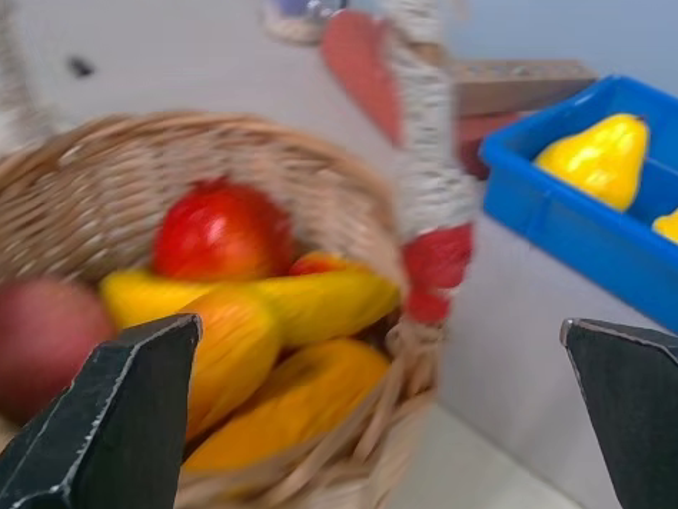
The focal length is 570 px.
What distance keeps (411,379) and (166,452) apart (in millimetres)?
110

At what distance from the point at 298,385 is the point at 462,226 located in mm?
110

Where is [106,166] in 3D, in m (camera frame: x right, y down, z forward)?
(-0.111, -0.042, 0.271)

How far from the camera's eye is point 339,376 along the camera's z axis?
23.2cm

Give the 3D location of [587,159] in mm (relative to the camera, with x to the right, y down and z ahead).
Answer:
(181, -69, 413)

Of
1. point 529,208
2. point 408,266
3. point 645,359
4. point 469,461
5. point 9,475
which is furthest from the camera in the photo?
point 529,208

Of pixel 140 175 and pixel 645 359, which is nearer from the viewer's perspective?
pixel 645 359

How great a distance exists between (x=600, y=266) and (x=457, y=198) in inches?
11.08

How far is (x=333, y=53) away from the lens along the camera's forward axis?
577 millimetres

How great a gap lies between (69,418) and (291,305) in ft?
0.590

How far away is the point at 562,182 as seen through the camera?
378mm

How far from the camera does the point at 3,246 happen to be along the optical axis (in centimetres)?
23.3

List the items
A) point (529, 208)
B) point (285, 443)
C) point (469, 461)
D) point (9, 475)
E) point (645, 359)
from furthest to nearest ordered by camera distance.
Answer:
point (529, 208)
point (469, 461)
point (285, 443)
point (645, 359)
point (9, 475)

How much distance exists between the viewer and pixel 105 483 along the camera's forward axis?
62 mm

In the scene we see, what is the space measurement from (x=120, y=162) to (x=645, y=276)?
320 mm

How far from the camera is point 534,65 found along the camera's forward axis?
522 millimetres

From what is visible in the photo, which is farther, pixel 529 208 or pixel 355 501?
pixel 529 208

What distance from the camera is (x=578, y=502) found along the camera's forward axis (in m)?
0.278

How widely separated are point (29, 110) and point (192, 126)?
0.241ft

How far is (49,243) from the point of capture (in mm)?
256

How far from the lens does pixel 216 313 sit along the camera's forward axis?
0.214 meters

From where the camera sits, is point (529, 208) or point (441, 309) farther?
point (529, 208)

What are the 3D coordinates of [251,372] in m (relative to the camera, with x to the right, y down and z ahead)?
(-0.033, 0.044, 0.211)
